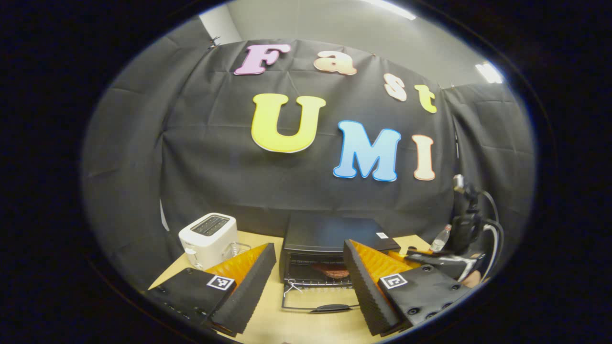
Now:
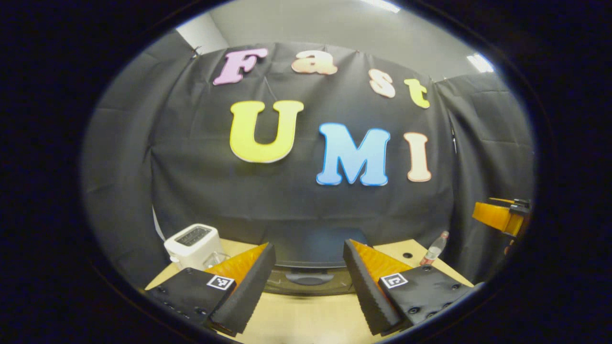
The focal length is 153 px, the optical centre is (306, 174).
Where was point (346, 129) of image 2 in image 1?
[363, 127]
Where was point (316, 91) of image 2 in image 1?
[336, 89]
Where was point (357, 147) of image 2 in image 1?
[372, 144]
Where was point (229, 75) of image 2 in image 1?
[251, 67]
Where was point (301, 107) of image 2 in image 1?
[323, 103]
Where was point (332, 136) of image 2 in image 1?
[349, 133]
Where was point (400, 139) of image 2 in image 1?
[409, 140]
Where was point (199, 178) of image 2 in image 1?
[215, 166]
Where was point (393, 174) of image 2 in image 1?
[401, 171]
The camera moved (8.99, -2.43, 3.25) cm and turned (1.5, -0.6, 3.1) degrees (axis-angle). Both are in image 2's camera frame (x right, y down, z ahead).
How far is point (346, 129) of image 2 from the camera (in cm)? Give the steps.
Same point in image 1: (363, 127)
Lens distortion: too large to triangulate
Estimated depth ≈ 66.2 cm
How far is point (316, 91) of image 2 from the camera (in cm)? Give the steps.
Same point in image 1: (336, 89)
Lens distortion: too large to triangulate
Estimated depth ≈ 64.9 cm
